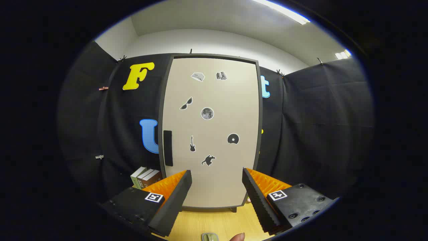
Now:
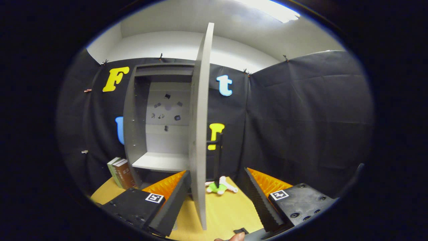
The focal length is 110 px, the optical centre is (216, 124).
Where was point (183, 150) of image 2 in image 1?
hidden
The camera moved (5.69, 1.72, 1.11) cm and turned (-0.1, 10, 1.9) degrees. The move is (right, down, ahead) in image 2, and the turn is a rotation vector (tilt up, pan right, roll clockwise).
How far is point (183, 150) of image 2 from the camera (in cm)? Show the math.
Match in image 1: hidden, so can't triangulate
Depth by eye: about 75.8 cm
